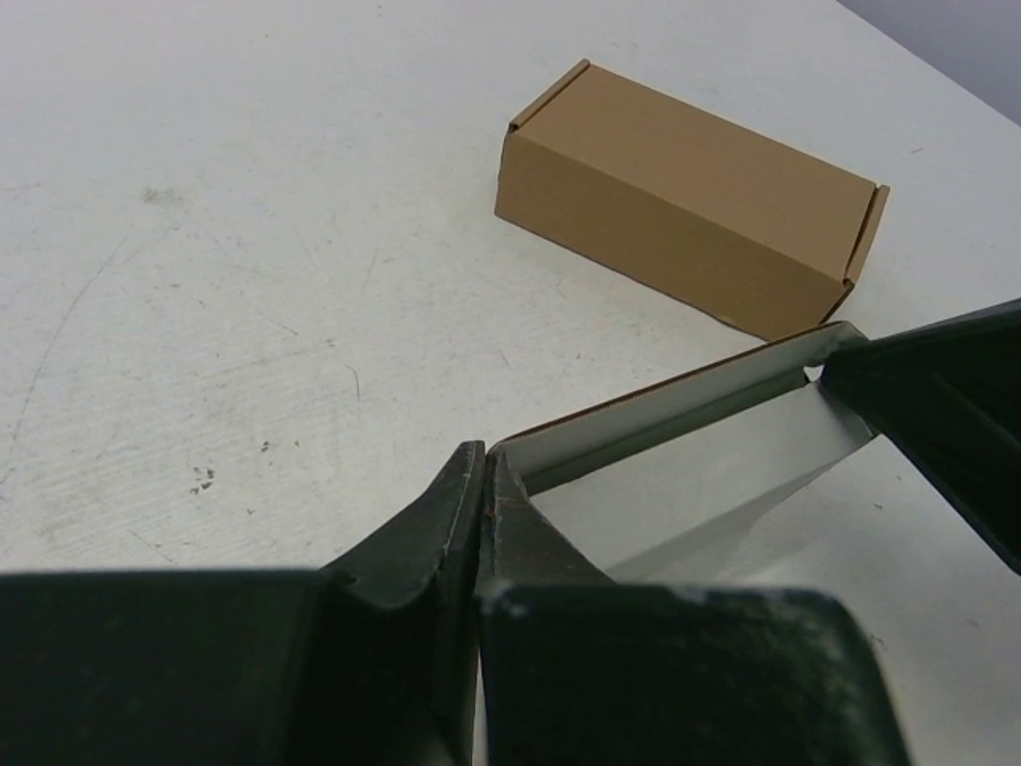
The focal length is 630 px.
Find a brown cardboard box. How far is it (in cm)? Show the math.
Pixel: (713, 214)
Edge pixels: (509, 130), (856, 276)
Apparent size = sqrt((856 - 509)^2 + (276 - 130)^2) = 376 px
True size ≈ 17.7 cm
Depth = focal length * true size / apparent size = 630 * 17.7 / 376 = 29.7 cm
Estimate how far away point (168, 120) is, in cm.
36.0
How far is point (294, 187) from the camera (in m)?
0.34
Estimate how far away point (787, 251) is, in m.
0.28
